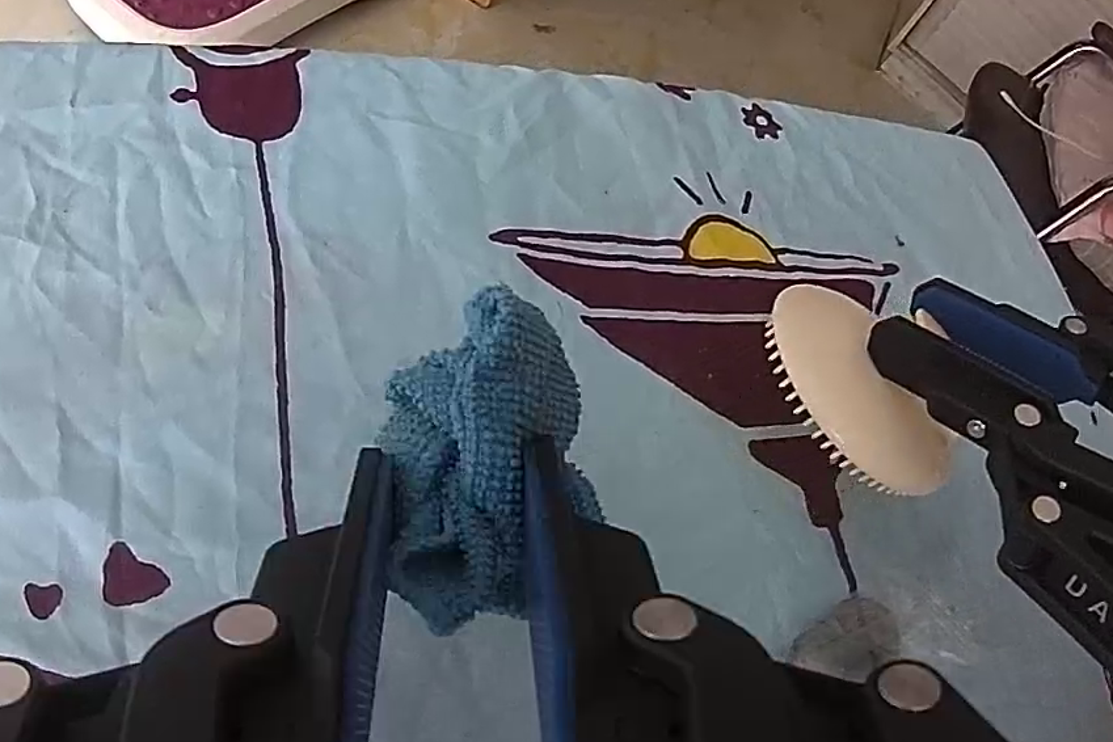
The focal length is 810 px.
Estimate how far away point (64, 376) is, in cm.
17.0
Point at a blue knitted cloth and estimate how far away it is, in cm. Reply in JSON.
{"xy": [467, 409], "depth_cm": 11.8}
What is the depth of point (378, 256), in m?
0.215
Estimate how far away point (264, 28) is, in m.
1.201
